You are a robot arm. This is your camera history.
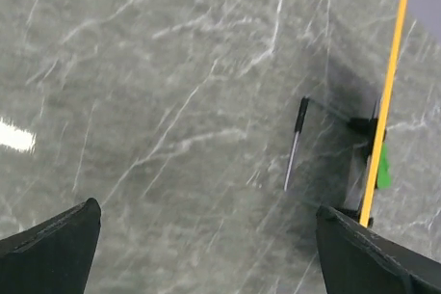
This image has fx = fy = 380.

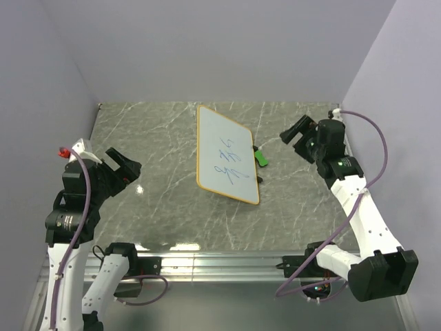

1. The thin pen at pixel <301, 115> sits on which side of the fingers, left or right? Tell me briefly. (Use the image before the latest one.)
Going by the photo, right.
